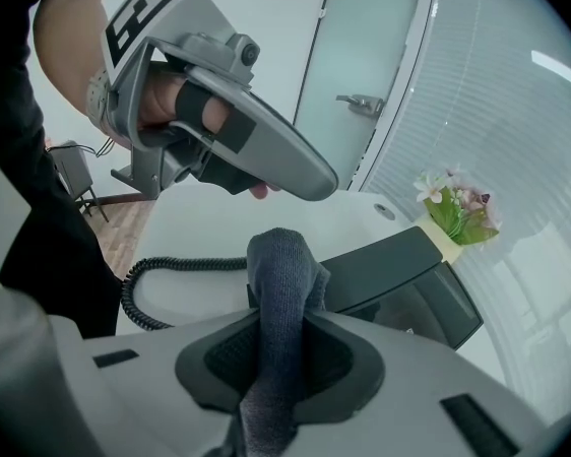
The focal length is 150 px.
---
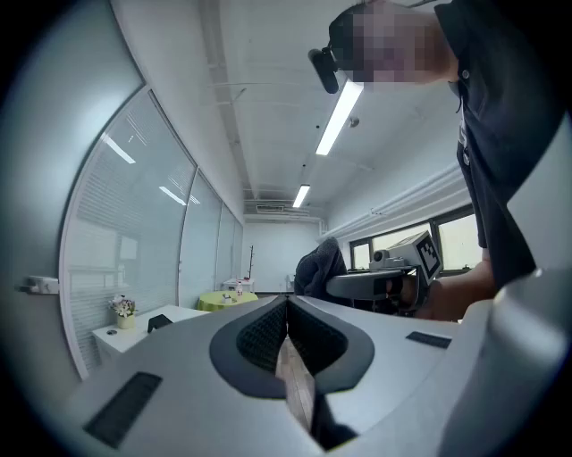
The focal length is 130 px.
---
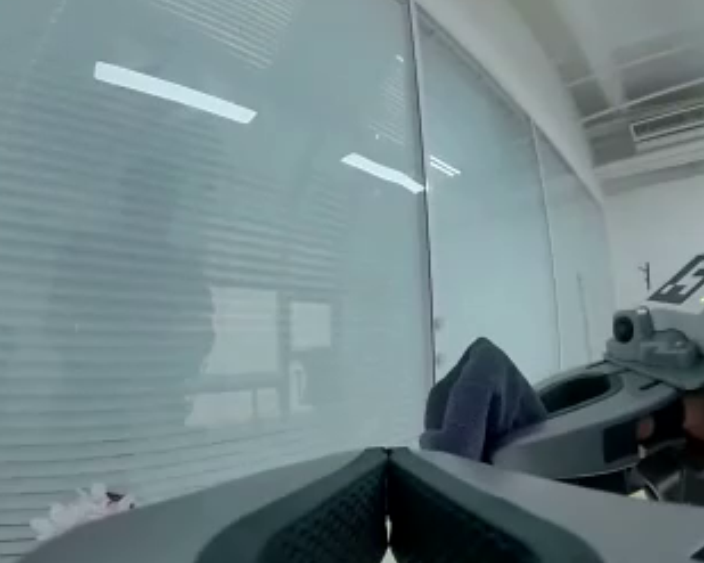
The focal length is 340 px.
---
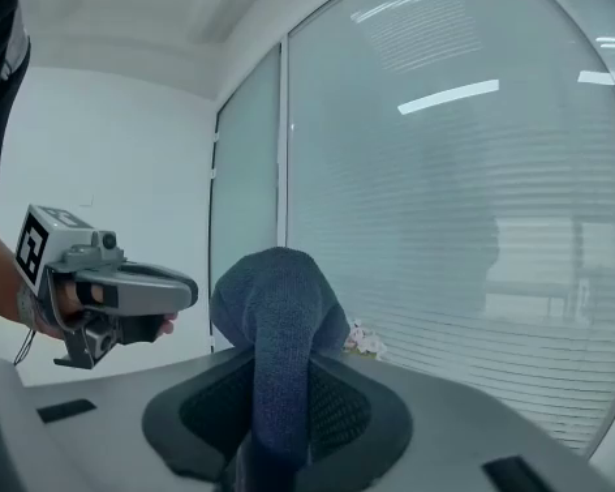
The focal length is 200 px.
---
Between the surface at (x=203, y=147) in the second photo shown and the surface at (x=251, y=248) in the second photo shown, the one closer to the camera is the surface at (x=203, y=147) in the second photo shown.
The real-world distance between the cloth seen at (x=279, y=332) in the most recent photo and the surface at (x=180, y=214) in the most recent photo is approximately 61.0 inches.
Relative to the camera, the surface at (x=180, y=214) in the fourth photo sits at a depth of 50.7 inches.
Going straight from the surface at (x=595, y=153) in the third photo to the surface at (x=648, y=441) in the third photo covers 144.1 inches.
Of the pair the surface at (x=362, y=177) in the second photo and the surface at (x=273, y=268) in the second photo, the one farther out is the surface at (x=273, y=268) in the second photo.
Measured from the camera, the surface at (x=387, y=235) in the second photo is 101.9 inches away.
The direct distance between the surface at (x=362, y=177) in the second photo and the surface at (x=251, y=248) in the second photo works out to 143.5 inches.
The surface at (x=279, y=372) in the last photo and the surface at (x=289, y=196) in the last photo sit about 29.5 inches from each other.
